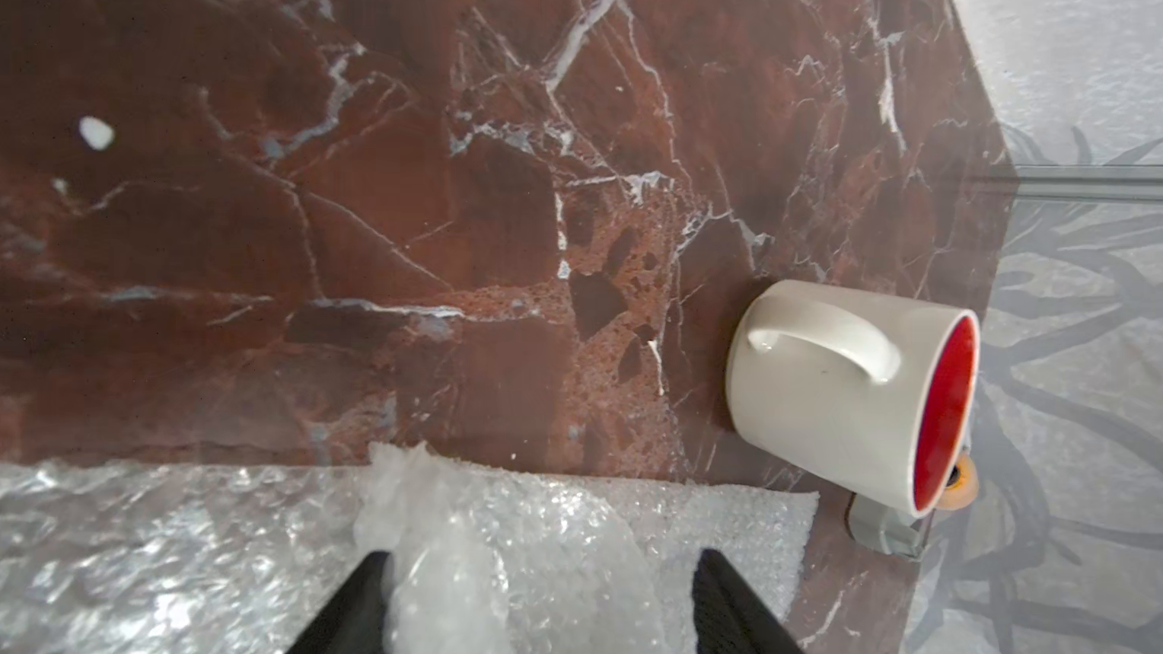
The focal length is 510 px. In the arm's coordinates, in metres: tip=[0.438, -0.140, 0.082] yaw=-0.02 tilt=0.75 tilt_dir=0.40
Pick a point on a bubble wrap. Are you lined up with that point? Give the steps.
Bubble wrap: at (87, 603)
Spot straight below the gripper: (391, 440)
Offset right in the image: about -0.067 m
Offset up in the image: about -0.013 m
Image right, in the arm's axes = (cos(yaw), sin(yaw)) = (cos(-0.02), sin(-0.02)) = (1.000, -0.020)
Image up, in the arm's axes = (-sin(yaw), cos(yaw)) = (0.020, 1.000)
Move = offset right * image right + offset up * image up = -0.067 * (1.000, -0.020) + (-0.013) * (0.020, 1.000) = (-0.067, -0.012) m
Goal = tip + move = (0.438, -0.140) + (-0.067, -0.012) = (0.371, -0.152) m
Length of the move = sqrt((-0.067)^2 + (-0.012)^2) = 0.068 m
Lined up (within 0.02 m)? 0.068 >= 0.02, so no
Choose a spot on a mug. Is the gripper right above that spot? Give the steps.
Mug: at (853, 368)
Spot straight below the gripper: (391, 440)
Offset right in the image: about 0.164 m
Offset up in the image: about -0.002 m
Image right, in the arm's axes = (cos(yaw), sin(yaw)) = (cos(-0.02), sin(-0.02)) = (1.000, -0.020)
Image up, in the arm's axes = (-sin(yaw), cos(yaw)) = (0.020, 1.000)
Move = offset right * image right + offset up * image up = 0.164 * (1.000, -0.020) + (-0.002) * (0.020, 1.000) = (0.164, -0.005) m
Goal = tip + move = (0.438, -0.140) + (0.164, -0.005) = (0.602, -0.145) m
Length of the move = sqrt(0.164^2 + (-0.005)^2) = 0.164 m
Lined up (within 0.02 m)? 0.164 >= 0.02, so no
